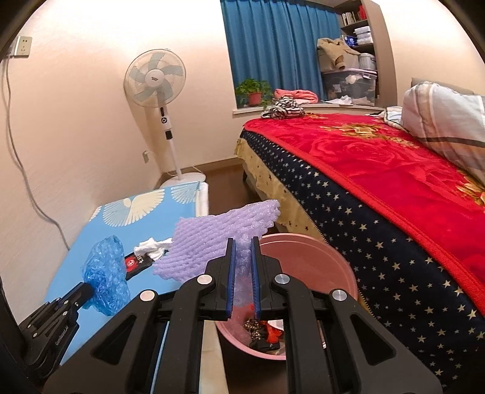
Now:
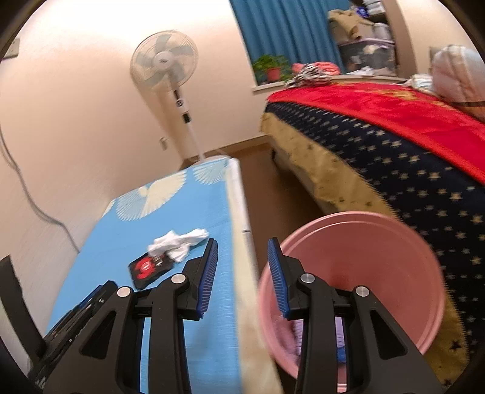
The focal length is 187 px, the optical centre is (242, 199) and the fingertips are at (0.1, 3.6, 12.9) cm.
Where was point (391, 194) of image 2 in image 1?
[320, 222]
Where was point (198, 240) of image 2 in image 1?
[170, 246]
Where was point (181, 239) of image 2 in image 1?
[159, 244]
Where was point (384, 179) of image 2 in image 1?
[316, 210]
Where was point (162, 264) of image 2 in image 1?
[143, 262]
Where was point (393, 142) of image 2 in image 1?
[324, 183]
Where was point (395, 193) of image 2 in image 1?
[323, 221]
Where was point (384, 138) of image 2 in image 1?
[318, 179]
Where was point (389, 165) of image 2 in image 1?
[319, 200]
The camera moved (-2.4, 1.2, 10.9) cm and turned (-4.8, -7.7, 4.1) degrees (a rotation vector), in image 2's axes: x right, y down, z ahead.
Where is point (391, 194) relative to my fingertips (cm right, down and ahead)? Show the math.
Same point in image 1: (320, 222)
Lens distortion: too large to triangulate
Depth by eye ≈ 22.0 cm
Right of the camera ≈ 23.1 cm
Down from the camera ≈ -0.7 cm
Offset = (right, down, depth) − fingertips = (23.1, -0.7, 22.0) − (0.1, 3.6, 12.9) = (23.0, -4.3, 9.1) cm
Between the fingers? no
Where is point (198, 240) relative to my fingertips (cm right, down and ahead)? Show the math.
Same point in image 1: (170, 246)
Lens distortion: small
Corrected for the turn = (170, 246) rotated by (4.8, 7.7, -4.1) degrees = (201, 232)
Disparity in y = 232 − 240 = -8 px, too small to triangulate
Depth by eye ≈ 28.5 cm
Right of the camera ≈ -6.9 cm
Down from the camera ≈ 6.5 cm
Offset = (right, down, depth) − fingertips = (-6.9, 6.5, 28.5) − (0.1, 3.6, 12.9) = (-7.0, 2.9, 15.6) cm
Between the fingers? no
